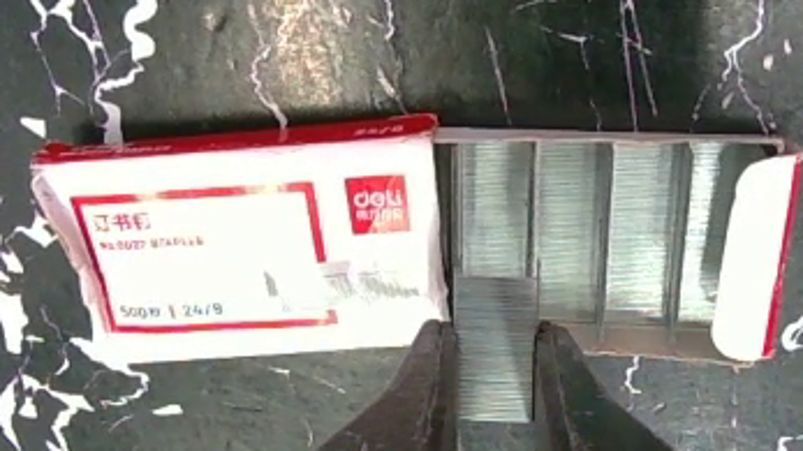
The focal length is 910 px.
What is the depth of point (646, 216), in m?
0.155
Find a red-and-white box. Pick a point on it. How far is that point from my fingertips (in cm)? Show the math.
Where the fingertips would meet: pixel (502, 354), depth ≈ 14.9 cm
Red-and-white box: pixel (244, 244), depth ≈ 15.3 cm
Ahead = object depth − fingertip depth = 15.3 − 14.9 = 0.4 cm
Right of the fingertips ≈ -4.4 cm
Down from the fingertips ≈ -1.8 cm
Distance = √(ahead² + right² + down²) = √(0.4² + (-4.4)² + (-1.8)²) = 4.8 cm
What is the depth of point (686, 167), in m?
0.152
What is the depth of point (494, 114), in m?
0.154
